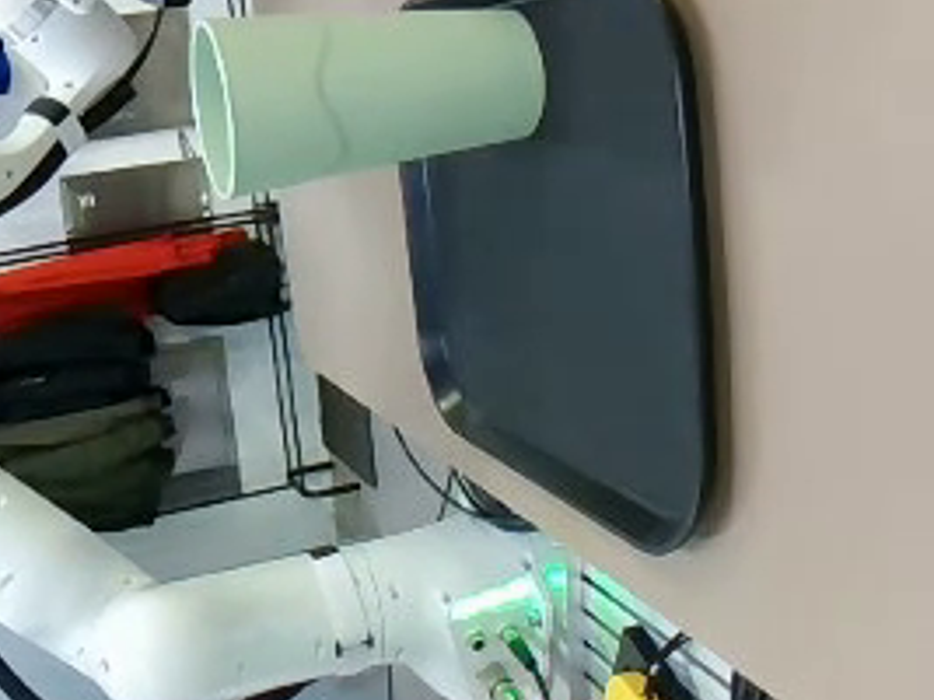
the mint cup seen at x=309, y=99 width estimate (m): 0.07
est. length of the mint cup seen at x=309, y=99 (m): 0.17
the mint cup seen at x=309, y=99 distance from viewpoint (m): 0.54
